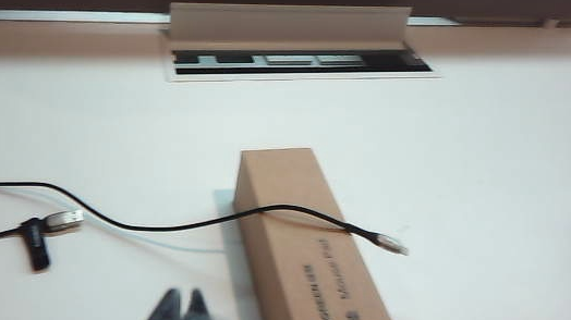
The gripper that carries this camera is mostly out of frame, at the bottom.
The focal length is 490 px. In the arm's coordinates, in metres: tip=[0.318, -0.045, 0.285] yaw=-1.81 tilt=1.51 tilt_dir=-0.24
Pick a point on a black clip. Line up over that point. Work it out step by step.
Black clip: pixel (39, 242)
Where the gripper would land: below the image
Gap right in the image ≈ -0.128 m
Gap up in the image ≈ 0.217 m
Image right, in the arm's axes = (cos(yaw), sin(yaw)) = (cos(-1.81), sin(-1.81)) = (-0.237, -0.972)
Image up, in the arm's axes = (-sin(yaw), cos(yaw)) = (0.972, -0.237)
Move = gap right × image right + gap up × image up = -0.128 × (-0.237, -0.972) + 0.217 × (0.972, -0.237) = (0.241, 0.073) m
Goal = tip + move = (0.318, -0.045) + (0.241, 0.073) = (0.559, 0.028) m
Distance to move = √(0.241² + 0.073²) = 0.252 m
Lined up before moving (within 0.02 m)? 0.252 ≥ 0.02, so no
